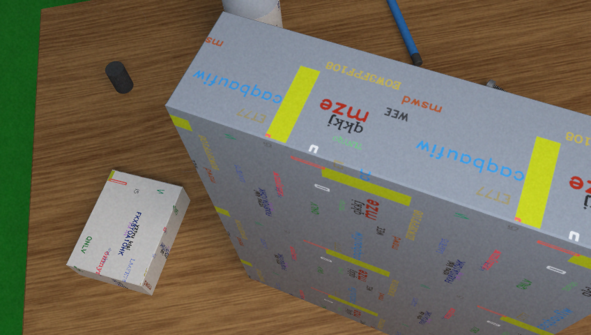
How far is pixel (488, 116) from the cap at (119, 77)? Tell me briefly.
Approximately 40.0 cm.

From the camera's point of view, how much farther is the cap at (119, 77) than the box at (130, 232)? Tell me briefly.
About 7.9 cm further away.

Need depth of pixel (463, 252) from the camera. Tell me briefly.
Close to 23.9 cm.

